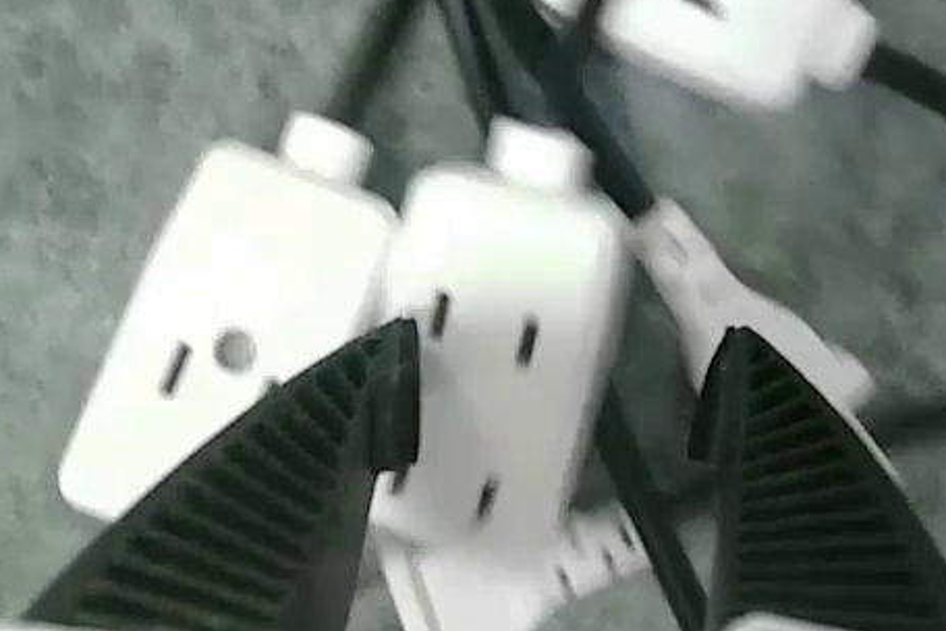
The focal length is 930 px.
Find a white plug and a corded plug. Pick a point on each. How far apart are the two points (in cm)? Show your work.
White plug: at (258, 283), depth: about 12.0 cm
Corded plug: at (507, 272), depth: about 12.1 cm
Difference across the image: about 3.2 cm
Depth difference = 12.1 - 12.0 = 0.1 cm
Total distance = sqrt(difference across the image^2 + depth difference^2) = sqrt(3.2^2 + 0.1^2) = 3.2 cm
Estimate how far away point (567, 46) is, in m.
0.123
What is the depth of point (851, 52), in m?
0.131
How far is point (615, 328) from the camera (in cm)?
14.2
